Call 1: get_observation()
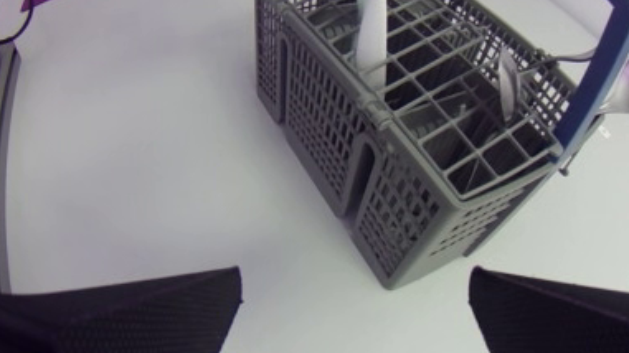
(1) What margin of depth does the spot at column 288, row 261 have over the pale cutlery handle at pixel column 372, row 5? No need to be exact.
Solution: 3 inches, approximately.
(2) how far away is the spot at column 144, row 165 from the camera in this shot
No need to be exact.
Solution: Approximately 11 inches.
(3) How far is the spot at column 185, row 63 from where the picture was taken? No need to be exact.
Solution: Depth: 14 inches.
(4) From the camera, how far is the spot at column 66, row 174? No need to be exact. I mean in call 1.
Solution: Looks like 11 inches.
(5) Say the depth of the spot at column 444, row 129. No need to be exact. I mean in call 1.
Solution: Roughly 6 inches.
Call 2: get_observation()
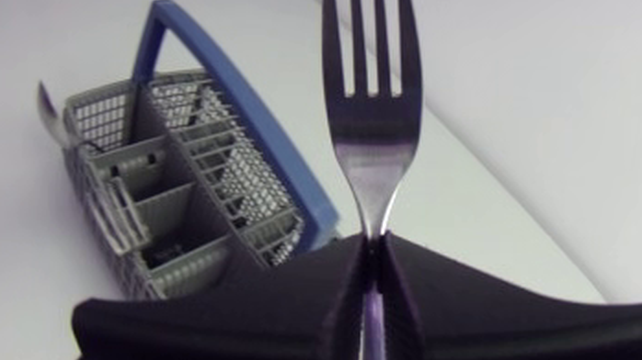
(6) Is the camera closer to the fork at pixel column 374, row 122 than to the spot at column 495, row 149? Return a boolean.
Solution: true
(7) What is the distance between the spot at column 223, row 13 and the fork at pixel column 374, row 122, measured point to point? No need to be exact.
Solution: 25 inches
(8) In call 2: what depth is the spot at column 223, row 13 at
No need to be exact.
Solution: The camera is 26 inches from the spot at column 223, row 13.
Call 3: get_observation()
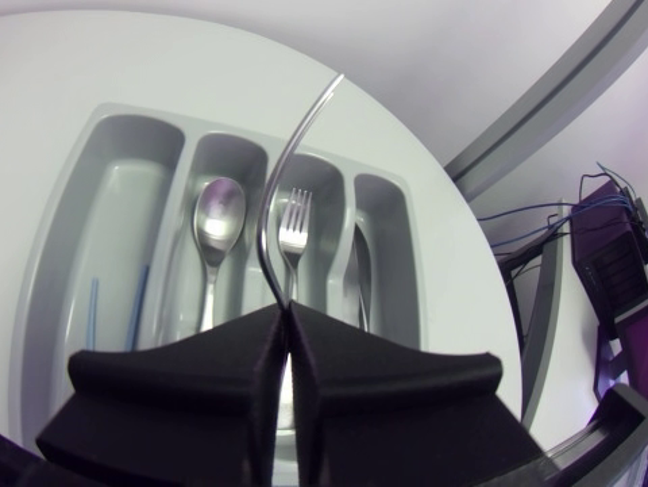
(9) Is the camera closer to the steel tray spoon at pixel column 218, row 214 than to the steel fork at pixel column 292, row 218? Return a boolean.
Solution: true
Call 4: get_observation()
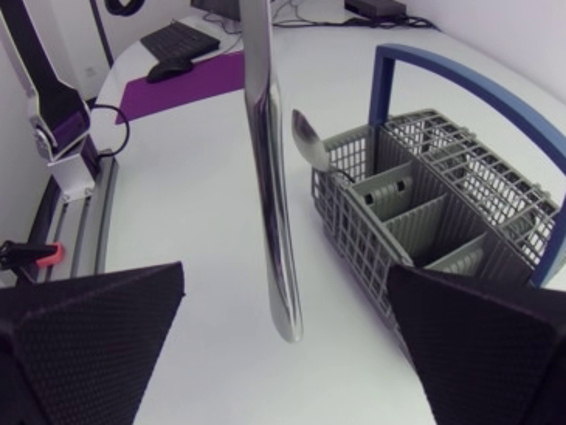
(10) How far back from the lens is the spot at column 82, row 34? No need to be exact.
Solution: That's 86 inches.
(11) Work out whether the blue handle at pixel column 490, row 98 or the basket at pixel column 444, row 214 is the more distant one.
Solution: The basket is the more distant one.
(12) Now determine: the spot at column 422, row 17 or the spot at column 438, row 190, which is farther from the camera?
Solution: The spot at column 422, row 17, I'd say.
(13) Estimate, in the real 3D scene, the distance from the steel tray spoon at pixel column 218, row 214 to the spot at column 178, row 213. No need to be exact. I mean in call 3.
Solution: Approximately 2 inches.
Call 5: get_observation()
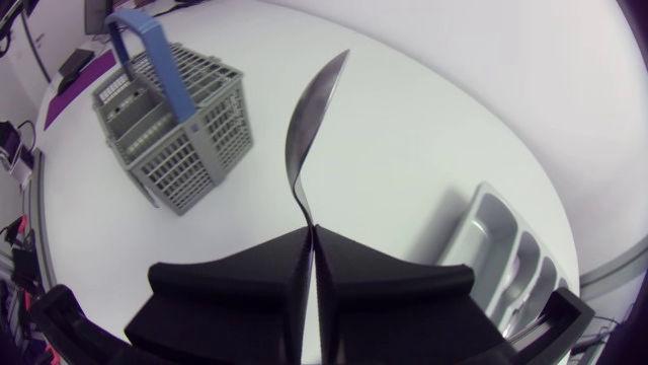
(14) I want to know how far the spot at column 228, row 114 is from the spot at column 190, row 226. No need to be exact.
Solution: 6 inches
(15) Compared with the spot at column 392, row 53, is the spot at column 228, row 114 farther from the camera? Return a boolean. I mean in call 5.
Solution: false
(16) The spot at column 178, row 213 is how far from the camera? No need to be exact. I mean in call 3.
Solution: Roughly 7 inches.
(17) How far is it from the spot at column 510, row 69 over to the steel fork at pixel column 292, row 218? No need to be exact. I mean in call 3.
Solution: The distance is about 23 inches.
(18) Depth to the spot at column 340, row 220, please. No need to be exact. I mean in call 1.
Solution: Roughly 10 inches from the viewpoint.
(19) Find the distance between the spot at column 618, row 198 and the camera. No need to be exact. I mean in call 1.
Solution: Maybe 12 inches.
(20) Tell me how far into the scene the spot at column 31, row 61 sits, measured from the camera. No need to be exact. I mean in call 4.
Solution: Around 13 inches.
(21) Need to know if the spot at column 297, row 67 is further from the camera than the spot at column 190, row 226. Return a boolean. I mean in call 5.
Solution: true
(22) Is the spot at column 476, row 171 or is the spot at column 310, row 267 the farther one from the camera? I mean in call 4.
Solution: The spot at column 310, row 267 lies farther out.
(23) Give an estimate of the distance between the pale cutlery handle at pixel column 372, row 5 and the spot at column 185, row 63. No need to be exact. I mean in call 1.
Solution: Estimated: 10 inches.
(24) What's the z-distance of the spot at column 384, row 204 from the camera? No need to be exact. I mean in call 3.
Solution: Maybe 12 inches.
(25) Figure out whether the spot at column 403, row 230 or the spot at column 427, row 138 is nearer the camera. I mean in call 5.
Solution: That would be the spot at column 403, row 230.
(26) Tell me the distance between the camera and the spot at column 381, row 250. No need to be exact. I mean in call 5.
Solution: The camera is 10 inches from the spot at column 381, row 250.
